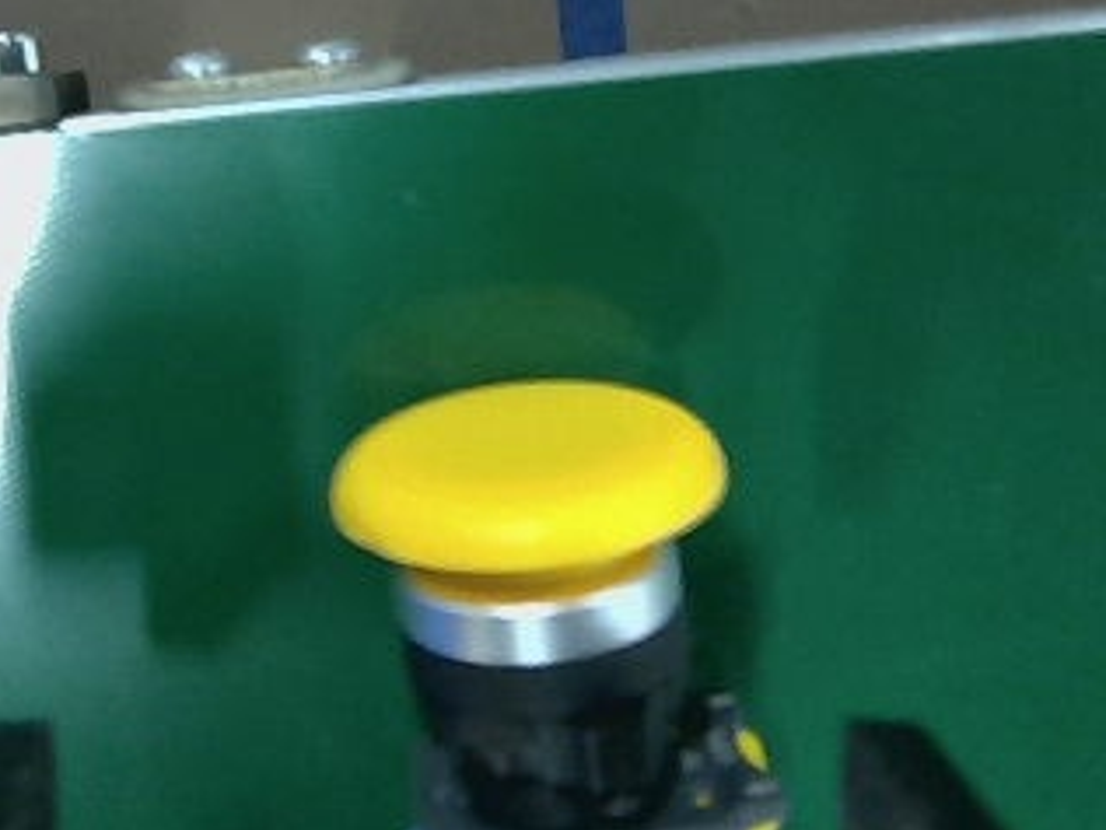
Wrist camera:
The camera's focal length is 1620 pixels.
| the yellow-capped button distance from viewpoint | 7 inches |
